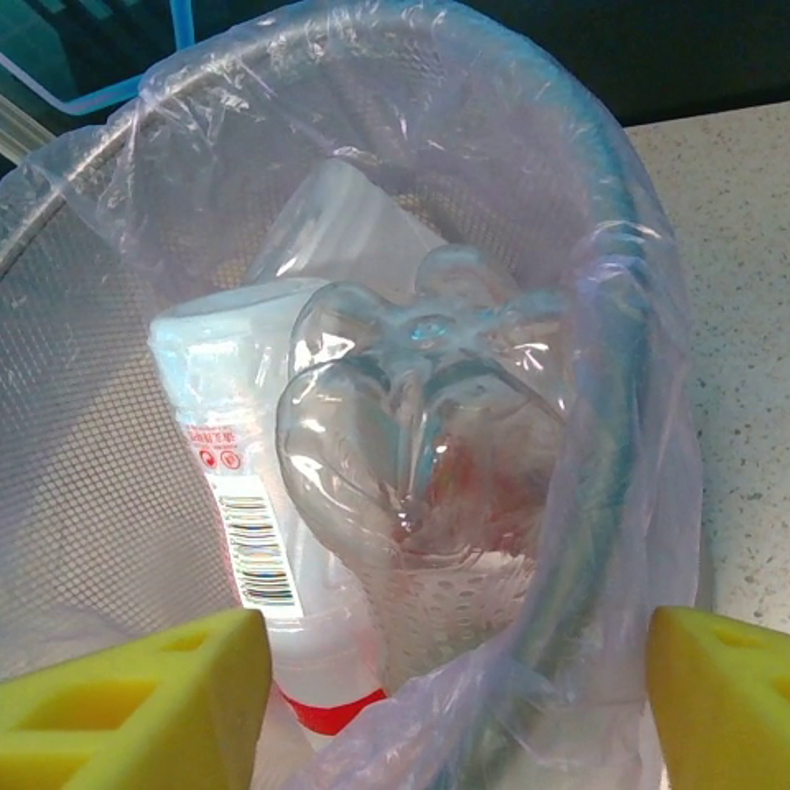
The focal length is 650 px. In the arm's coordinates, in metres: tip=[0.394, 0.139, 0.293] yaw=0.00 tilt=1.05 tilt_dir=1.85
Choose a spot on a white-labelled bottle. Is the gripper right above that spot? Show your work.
White-labelled bottle: at (239, 445)
Going straight down, the gripper lands at: (715, 731)
Gap right in the picture ≈ -0.077 m
Gap up in the picture ≈ 0.060 m
Picture right, in the arm's axes = (cos(yaw), sin(yaw)) = (cos(0.00), sin(0.00)) = (1.000, 0.000)
Picture up, in the arm's axes = (-sin(yaw), cos(yaw)) = (0.000, 1.000)
Move = gap right × picture right + gap up × picture up = -0.077 × (1.000, 0.000) + 0.060 × (0.000, 1.000) = (-0.077, 0.060) m
Target = tip + move = (0.394, 0.139) + (-0.077, 0.060) = (0.317, 0.199) m
Length of the move = √((-0.077)² + 0.060²) = 0.098 m
Lined up (within 0.02 m)? 0.098 ≥ 0.02, so no
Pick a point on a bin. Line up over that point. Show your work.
Bin: at (622, 264)
Going straight down, the gripper lands at: (715, 731)
Gap right in the picture ≈ 0.033 m (measured parallel to the ground, though from here the point appears left of the landing spot)
Gap up in the picture ≈ 0.056 m
Picture right, in the arm's axes = (cos(yaw), sin(yaw)) = (cos(0.00), sin(0.00)) = (1.000, 0.000)
Picture up, in the arm's axes = (-sin(yaw), cos(yaw)) = (0.000, 1.000)
Move = gap right × picture right + gap up × picture up = 0.033 × (1.000, 0.000) + 0.056 × (0.000, 1.000) = (0.033, 0.056) m
Target = tip + move = (0.394, 0.139) + (0.033, 0.056) = (0.427, 0.195) m
Length of the move = √(0.033² + 0.056²) = 0.065 m
Lined up before the move (within 0.02 m)? 0.065 ≥ 0.02, so no
